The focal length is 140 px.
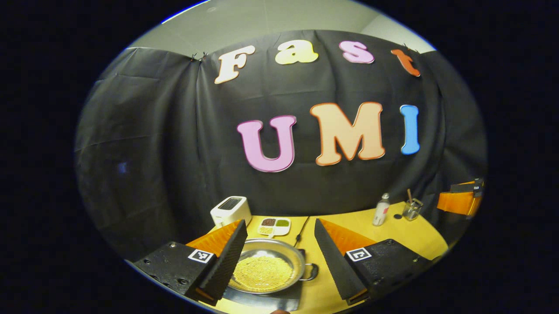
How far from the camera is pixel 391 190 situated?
0.61 metres

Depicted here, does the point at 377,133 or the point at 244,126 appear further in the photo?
the point at 244,126

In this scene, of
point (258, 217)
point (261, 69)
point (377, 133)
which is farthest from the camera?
point (258, 217)

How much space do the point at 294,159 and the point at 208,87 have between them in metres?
0.78

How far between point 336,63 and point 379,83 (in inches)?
10.00

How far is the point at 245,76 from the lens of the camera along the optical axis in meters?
0.67

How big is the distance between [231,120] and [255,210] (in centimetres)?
63.6

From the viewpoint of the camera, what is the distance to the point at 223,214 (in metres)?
0.54

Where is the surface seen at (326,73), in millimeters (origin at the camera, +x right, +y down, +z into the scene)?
(232, -491, 552)

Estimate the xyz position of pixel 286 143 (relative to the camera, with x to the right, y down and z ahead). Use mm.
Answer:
(33, -86, 681)

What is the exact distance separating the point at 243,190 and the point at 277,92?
65.6cm

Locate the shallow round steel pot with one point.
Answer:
[267,271]

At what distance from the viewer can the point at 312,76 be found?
1.893 feet

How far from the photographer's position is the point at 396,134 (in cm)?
53.4

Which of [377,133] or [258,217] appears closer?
[377,133]

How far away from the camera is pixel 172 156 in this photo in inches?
25.65

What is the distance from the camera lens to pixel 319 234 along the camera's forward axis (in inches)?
4.81

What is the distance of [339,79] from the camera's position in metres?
0.54

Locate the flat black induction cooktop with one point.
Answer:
(266, 297)
